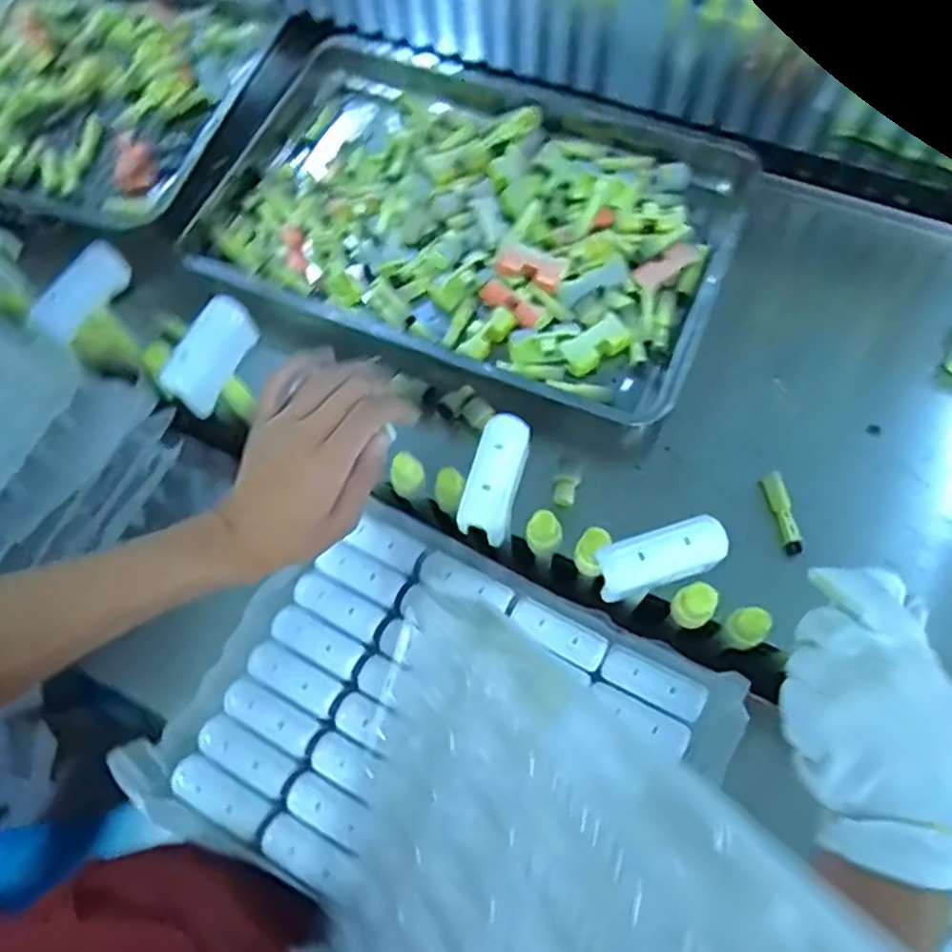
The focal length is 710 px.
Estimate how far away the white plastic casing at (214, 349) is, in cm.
51.1
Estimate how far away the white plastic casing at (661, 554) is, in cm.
42.5
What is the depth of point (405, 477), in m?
0.530
